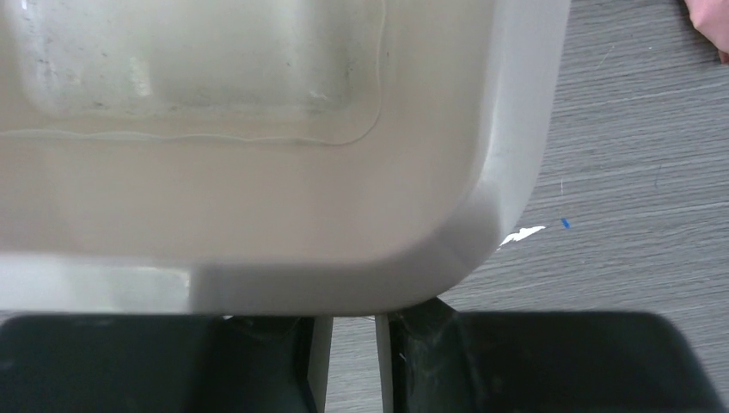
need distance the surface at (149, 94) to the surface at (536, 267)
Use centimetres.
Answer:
Roughly 23.7cm
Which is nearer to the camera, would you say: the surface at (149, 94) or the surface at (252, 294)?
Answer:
The surface at (252, 294)
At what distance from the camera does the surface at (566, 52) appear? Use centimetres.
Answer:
Roughly 19.0cm
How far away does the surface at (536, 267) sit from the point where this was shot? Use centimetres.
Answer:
Roughly 22.5cm
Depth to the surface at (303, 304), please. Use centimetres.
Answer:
Roughly 6.5cm
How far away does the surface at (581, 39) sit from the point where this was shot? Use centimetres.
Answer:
Roughly 18.8cm
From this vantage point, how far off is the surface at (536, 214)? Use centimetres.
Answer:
Roughly 21.5cm
